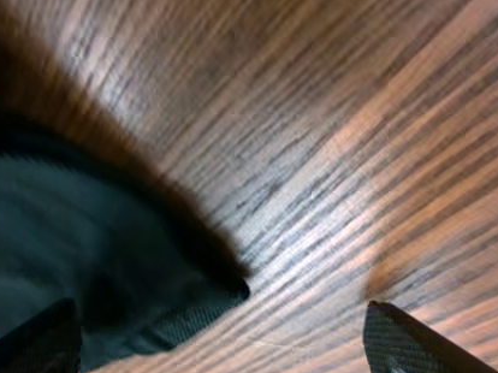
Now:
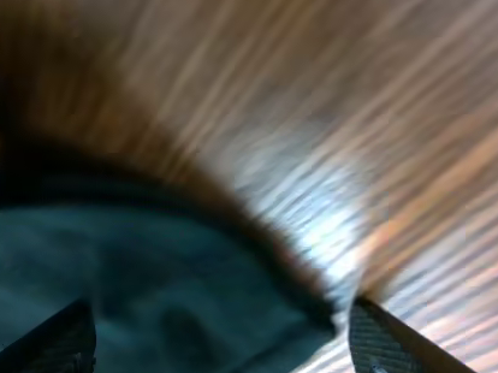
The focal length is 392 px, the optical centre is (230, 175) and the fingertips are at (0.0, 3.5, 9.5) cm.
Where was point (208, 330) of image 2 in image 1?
[119, 289]
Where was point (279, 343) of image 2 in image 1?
[186, 300]
